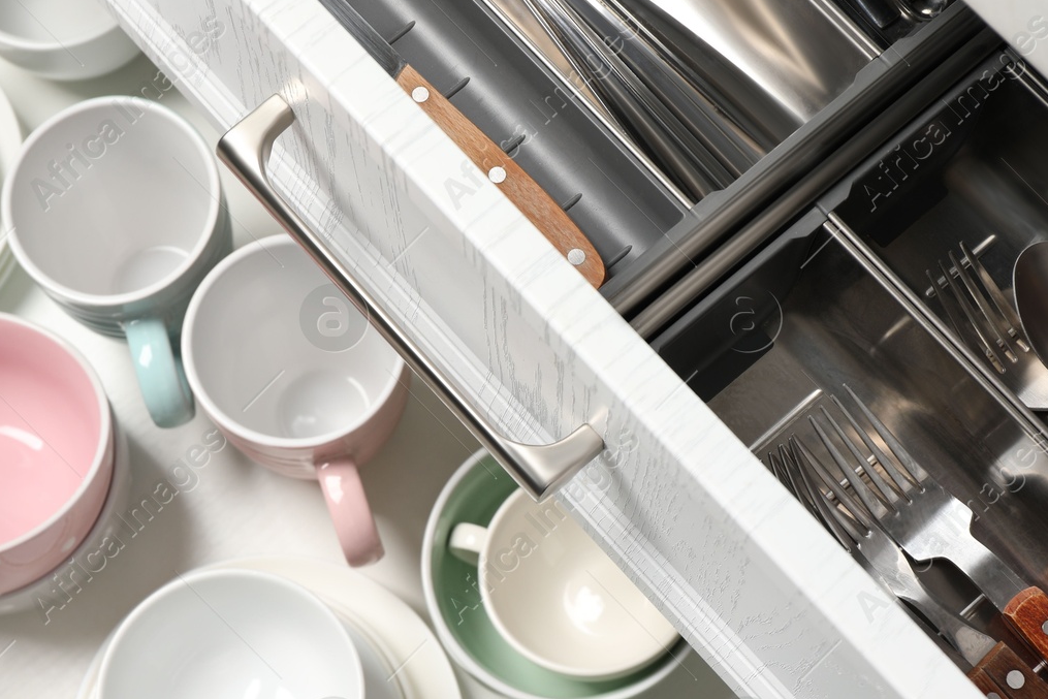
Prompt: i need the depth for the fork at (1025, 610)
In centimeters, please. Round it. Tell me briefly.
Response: Around 57 centimetres.

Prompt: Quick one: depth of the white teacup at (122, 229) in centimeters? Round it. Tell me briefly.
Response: The camera is 75 centimetres from the white teacup at (122, 229).

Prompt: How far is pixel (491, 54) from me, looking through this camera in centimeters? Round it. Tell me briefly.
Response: 64 centimetres from the camera.

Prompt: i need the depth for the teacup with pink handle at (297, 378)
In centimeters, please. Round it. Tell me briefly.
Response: 74 centimetres.

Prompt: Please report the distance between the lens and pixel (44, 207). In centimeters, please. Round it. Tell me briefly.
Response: About 72 centimetres from the camera.

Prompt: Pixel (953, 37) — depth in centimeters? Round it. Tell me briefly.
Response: Somewhere near 57 centimetres.

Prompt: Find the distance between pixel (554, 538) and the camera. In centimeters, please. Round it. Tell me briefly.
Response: Depth: 72 centimetres.

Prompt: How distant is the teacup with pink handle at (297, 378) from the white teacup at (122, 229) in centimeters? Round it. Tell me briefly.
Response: Best guess: 10 centimetres.

